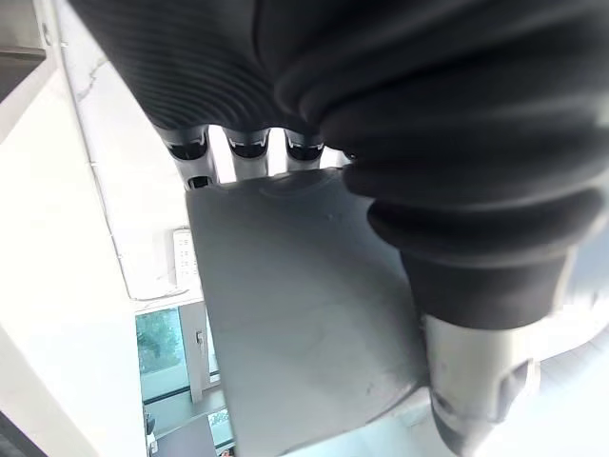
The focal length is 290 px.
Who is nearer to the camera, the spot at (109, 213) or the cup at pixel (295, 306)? The cup at pixel (295, 306) is the nearer one.
